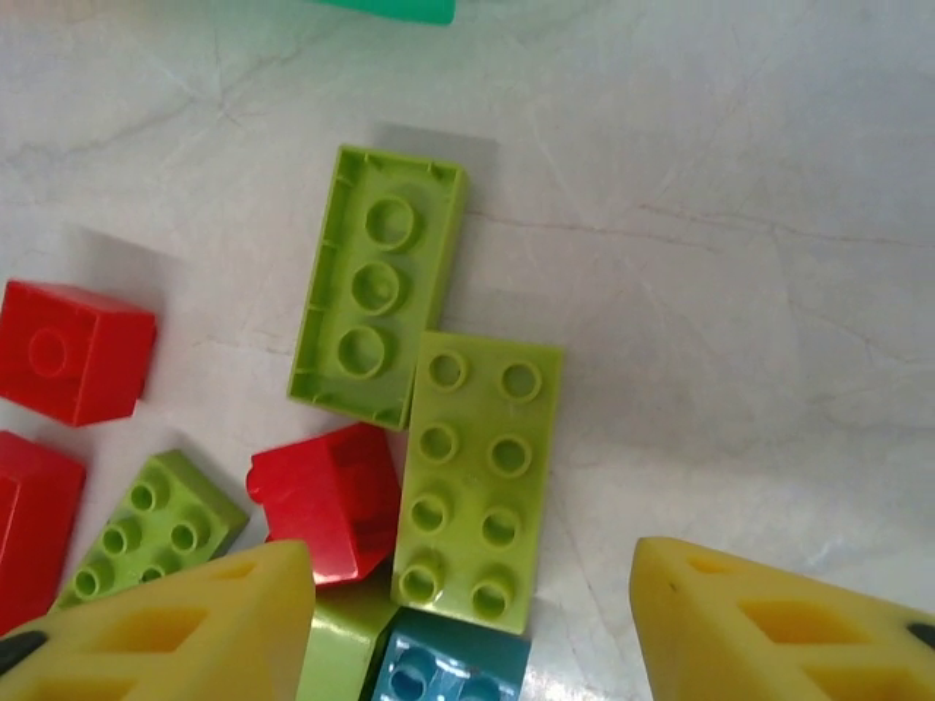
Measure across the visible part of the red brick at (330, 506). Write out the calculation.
Physical size ≈ 3.1 cm
Edge pixels: (310, 439), (353, 580)
Size in the image = √((353 - 310)² + (580 - 439)²) = 147 px
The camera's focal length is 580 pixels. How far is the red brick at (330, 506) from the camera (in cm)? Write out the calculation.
Depth = focal length · physical size / size in the image = 580 · 3.1 / 147 = 12.2 cm
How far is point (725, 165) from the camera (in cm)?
13.1
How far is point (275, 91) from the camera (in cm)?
15.7
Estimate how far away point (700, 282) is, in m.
0.13
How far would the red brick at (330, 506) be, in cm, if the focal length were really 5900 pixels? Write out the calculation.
Depth = focal length · physical size / size in the image = 5900 · 3.1 / 147 = 124.4 cm
